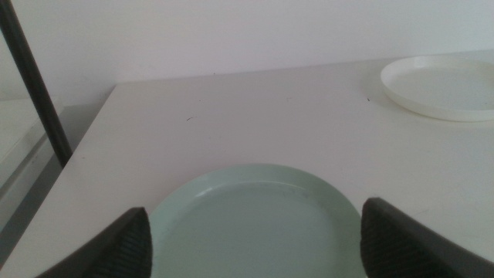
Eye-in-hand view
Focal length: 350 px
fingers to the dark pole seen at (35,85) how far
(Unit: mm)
Approximately 387 millimetres
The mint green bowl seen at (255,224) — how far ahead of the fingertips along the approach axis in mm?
Approximately 174 millimetres
